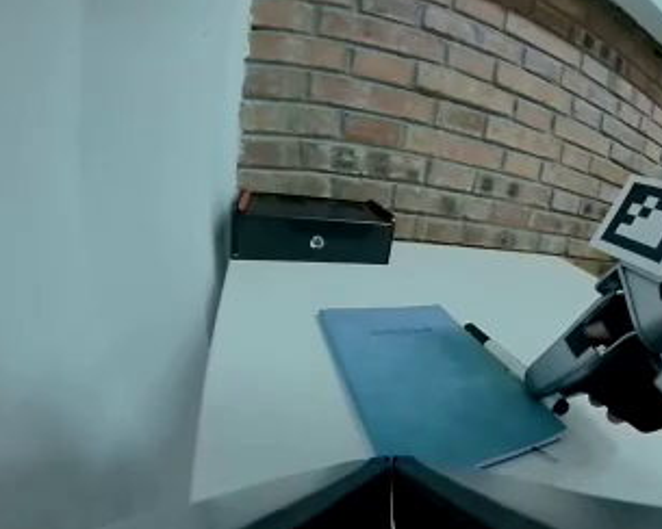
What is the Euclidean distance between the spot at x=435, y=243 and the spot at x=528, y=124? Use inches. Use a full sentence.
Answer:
Taking depth into account, the spot at x=435, y=243 and the spot at x=528, y=124 are 13.8 in apart.
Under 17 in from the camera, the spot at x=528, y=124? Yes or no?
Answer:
no
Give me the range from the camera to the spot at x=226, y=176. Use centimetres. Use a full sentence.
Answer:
The camera sees the spot at x=226, y=176 at a depth of 50.7 cm.
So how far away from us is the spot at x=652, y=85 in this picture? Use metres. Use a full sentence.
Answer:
From where the picture was taken, the spot at x=652, y=85 is about 0.632 m away.
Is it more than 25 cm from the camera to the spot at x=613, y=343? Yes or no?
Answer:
no
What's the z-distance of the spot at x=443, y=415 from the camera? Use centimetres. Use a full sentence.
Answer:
The spot at x=443, y=415 lies at roughly 21.2 cm from the camera.
